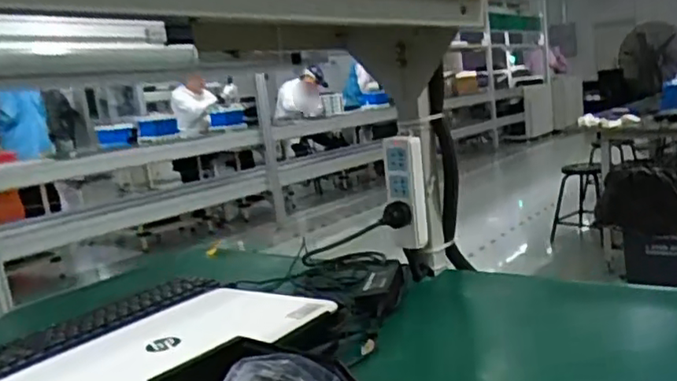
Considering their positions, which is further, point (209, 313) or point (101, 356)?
point (209, 313)

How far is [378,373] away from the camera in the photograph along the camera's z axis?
704mm

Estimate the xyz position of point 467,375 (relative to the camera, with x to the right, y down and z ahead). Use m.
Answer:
(0.148, 0.213, 0.692)

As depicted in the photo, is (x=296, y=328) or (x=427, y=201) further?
(x=427, y=201)

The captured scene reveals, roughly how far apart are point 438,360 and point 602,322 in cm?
20.7

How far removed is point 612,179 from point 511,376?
6.972 feet

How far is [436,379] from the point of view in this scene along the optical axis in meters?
0.694

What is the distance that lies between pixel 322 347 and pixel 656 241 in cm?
210.3

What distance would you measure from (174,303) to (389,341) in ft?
1.149

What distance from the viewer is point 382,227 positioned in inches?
35.85

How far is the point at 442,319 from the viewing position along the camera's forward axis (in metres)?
0.790

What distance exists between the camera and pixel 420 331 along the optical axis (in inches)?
29.99

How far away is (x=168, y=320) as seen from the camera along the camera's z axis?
2.867 feet

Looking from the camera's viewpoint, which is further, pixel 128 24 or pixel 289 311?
pixel 289 311

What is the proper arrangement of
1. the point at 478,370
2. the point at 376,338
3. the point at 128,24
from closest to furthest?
the point at 128,24, the point at 478,370, the point at 376,338

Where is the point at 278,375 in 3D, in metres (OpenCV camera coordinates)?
(-0.054, 0.173, 0.587)

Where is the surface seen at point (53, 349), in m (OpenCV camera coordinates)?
(-0.353, 0.201, 0.834)

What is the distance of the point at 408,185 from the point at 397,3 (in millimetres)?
305

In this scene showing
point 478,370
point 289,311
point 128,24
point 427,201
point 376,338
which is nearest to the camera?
point 128,24

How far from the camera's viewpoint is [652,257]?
7.898ft

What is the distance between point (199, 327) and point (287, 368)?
11.01 inches

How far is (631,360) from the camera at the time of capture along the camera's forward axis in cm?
68.7

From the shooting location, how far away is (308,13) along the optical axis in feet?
1.954
